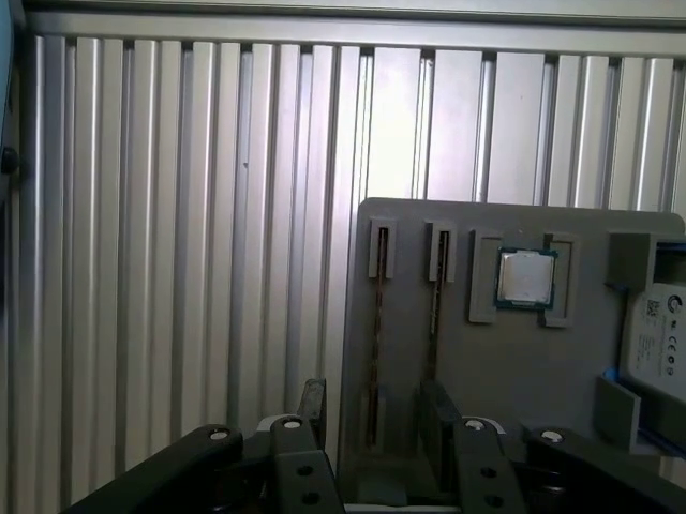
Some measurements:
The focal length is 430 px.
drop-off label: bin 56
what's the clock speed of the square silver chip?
can't tell from the photo
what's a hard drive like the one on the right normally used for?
storing computer data
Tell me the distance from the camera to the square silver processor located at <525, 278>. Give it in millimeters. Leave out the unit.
256
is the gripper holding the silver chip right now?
No, the chip is sitting in the grey holder.
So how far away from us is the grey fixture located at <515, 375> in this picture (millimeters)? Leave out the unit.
272
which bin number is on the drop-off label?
bin 56
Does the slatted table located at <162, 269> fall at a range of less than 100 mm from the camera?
No.
